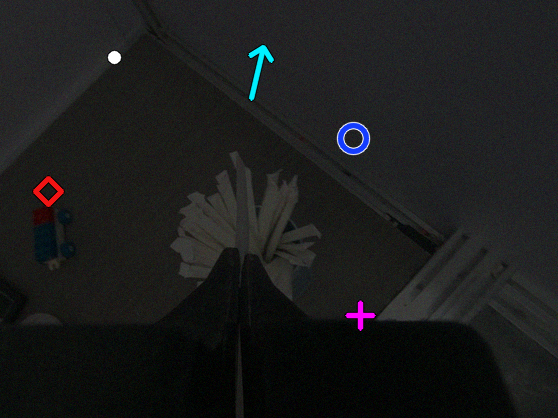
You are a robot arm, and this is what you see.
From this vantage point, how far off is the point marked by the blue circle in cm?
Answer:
56.7 cm
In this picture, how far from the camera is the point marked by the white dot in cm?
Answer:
76.8 cm
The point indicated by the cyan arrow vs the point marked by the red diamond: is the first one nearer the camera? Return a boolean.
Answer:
true
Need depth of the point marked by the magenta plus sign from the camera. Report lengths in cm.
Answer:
54.9 cm
